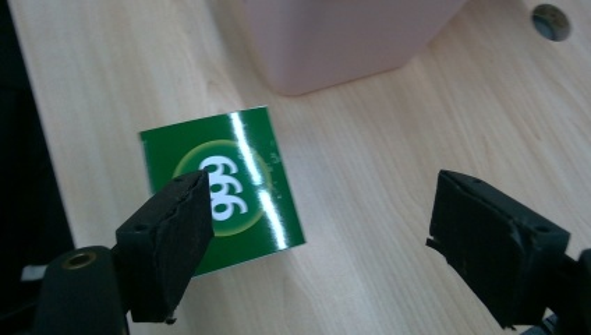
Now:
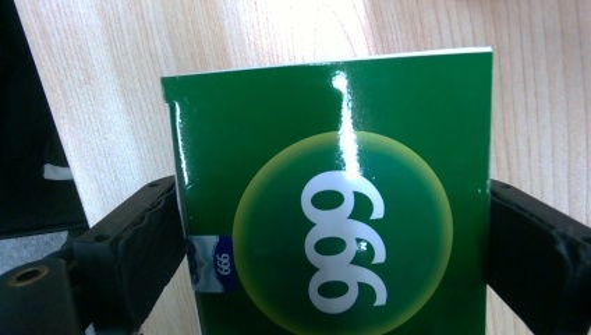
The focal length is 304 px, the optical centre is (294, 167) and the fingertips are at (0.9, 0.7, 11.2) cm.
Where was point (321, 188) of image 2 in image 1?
[207, 164]
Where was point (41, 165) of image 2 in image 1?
[21, 268]
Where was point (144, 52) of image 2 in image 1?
[117, 132]
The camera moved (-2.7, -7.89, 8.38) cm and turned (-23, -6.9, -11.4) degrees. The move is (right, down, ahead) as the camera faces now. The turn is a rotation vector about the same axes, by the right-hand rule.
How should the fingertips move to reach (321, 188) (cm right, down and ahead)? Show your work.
In image 1: (207, 164)
Lens distortion: small
With the camera's turn undone = (207, 164) rotated by (23, 6.9, 11.4) degrees = (254, 21)
Shift in y = 21 - 188 = -167 px
Pixels from centre = 21 - 167 = -146 px
Depth = (focal length * move down - pixels from centre * move ahead) / shift = (304 * (-7.89) - (-146) * 8.38) / (-167) = (-2398.56 - (-1223.48)) / (-167) = -1175.08 / (-167) = 7.0 cm
Right of the camera = (x - centre x) * depth / focal length = (321 - 294) * 7.0 / 304 = 0.6 cm
Down from the camera = (y - centre y) * depth / focal length = (188 - 167) * 7.0 / 304 = 0.5 cm
Offset = (right, down, depth) - fingertips = (0.6, 0.5, 7.0) - (0.9, 0.7, 11.2) = (-0.3, -0.2, -4.2) cm
Would the fingertips close on that exact spot? maybe
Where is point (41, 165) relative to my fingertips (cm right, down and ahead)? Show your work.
In image 1: (21, 268)
Lens distortion: small
With the camera's turn undone = (21, 268) rotated by (23, 6.9, 11.4) degrees = (83, 94)
Shift in y = 94 - 165 = -71 px
Pixels from centre = 94 - 167 = -73 px
Depth = (focal length * move down - pixels from centre * move ahead) / shift = (304 * (-7.89) - (-73) * 8.38) / (-71) = (-2398.56 - (-611.74)) / (-71) = -1786.82 / (-71) = 25.2 cm
Right of the camera ~ -21.3 cm
Down from the camera ~ -0.1 cm
Offset = (right, down, depth) - fingertips = (-21.3, -0.1, 25.2) - (0.9, 0.7, 11.2) = (-22.2, -0.8, 14.0) cm
Would the fingertips close on that exact spot? no
